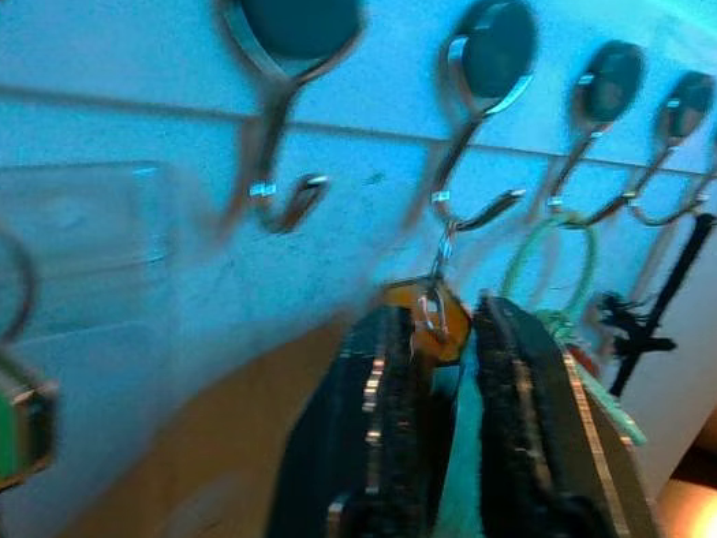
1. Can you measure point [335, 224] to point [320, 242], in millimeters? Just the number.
5
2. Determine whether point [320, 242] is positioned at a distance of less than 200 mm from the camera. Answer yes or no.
Yes
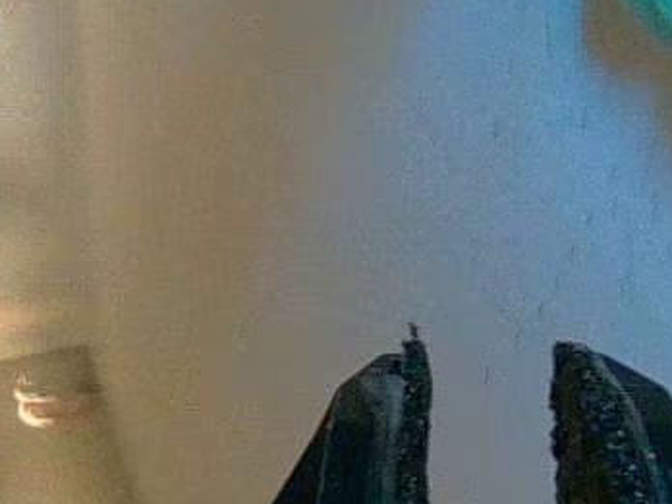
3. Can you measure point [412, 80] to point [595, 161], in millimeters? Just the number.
96
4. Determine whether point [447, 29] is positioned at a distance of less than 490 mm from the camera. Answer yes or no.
Yes
